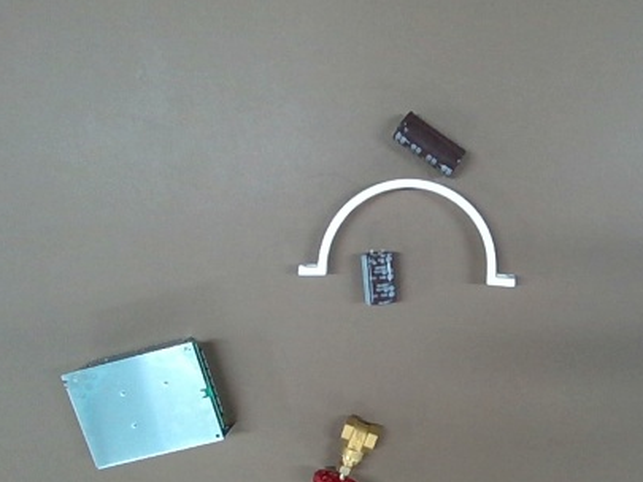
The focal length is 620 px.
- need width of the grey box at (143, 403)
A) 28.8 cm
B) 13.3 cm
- B) 13.3 cm
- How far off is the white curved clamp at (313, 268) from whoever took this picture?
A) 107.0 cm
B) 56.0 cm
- B) 56.0 cm
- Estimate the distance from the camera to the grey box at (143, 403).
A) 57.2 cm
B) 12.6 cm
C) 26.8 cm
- A) 57.2 cm
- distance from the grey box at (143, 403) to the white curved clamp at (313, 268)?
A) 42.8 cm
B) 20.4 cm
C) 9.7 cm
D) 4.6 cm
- B) 20.4 cm
